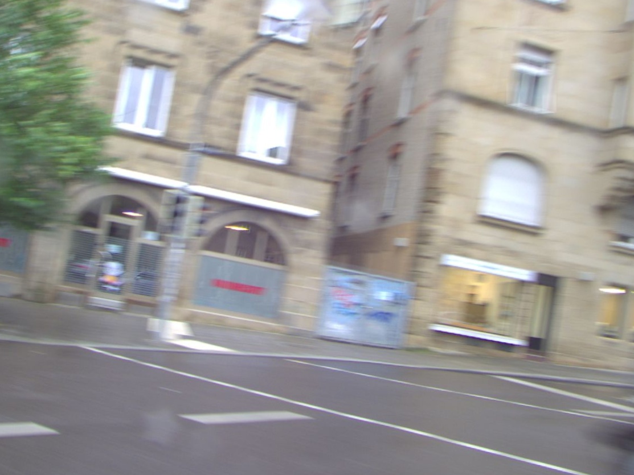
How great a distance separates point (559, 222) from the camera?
18651mm

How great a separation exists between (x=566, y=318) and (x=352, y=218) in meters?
8.75

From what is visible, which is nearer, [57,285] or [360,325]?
[57,285]

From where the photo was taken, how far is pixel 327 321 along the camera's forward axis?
1639 cm

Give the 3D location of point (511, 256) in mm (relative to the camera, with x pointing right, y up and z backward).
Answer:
(5921, -593, -18070)

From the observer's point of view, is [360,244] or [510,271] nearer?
[510,271]

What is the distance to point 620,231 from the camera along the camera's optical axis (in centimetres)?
1943

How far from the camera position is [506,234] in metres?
18.1

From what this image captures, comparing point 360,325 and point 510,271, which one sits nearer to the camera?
point 360,325

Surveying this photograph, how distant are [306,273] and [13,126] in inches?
342

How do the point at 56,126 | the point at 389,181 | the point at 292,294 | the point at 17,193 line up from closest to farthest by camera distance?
the point at 56,126, the point at 17,193, the point at 292,294, the point at 389,181

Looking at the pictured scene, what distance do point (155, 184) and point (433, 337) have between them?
9.22m

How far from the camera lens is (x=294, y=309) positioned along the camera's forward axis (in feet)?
52.7

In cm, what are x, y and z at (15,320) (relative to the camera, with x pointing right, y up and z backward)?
(-631, -167, -1108)

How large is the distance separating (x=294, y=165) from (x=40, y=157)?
891 cm

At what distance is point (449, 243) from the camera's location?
1755cm

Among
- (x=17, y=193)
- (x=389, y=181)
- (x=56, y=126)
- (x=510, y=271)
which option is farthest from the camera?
(x=389, y=181)

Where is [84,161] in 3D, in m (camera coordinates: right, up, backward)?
(-3.95, 1.25, -9.27)

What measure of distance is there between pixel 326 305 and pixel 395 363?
3465mm

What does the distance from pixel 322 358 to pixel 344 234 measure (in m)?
12.2

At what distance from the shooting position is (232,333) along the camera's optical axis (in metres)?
14.4

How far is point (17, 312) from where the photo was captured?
12114mm

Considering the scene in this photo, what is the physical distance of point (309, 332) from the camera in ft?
53.0
